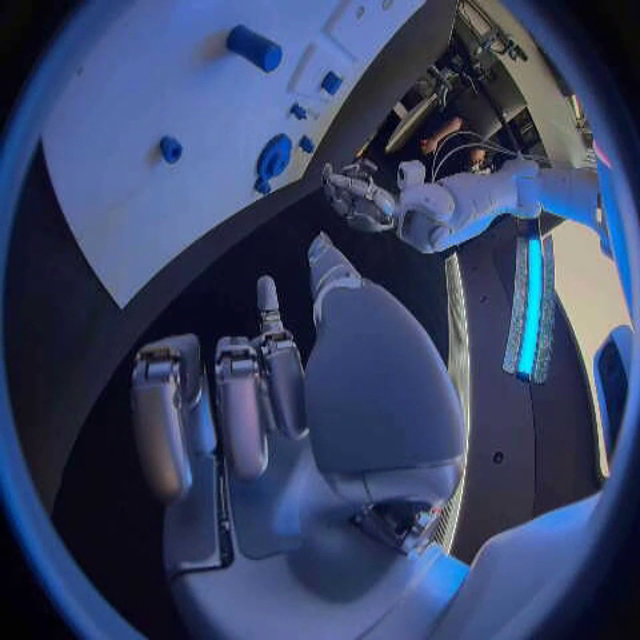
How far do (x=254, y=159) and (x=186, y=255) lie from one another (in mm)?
145

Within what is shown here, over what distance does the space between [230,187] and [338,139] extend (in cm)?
31.0

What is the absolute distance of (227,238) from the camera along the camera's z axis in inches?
11.56

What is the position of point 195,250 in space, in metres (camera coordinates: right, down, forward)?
(-0.183, -0.085, 0.230)

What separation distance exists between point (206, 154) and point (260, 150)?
0.293 feet

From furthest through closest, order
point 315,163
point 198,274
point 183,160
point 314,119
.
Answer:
point 315,163, point 198,274, point 314,119, point 183,160

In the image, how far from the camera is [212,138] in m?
0.111

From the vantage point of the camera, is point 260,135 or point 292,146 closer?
point 260,135

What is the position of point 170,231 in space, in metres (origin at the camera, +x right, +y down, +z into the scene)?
(-0.154, -0.075, 0.145)

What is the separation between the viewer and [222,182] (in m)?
0.170

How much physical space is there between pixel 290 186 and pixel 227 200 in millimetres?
200

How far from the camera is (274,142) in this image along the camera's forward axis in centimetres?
18.7

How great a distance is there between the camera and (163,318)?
0.236m

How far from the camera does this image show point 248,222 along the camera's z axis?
32.4 centimetres

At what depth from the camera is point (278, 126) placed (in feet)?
0.565

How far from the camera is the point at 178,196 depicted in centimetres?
12.5

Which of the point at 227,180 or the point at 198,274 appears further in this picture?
the point at 198,274

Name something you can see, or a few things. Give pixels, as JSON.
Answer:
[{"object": "lit blue strip", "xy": [532, 300]}]
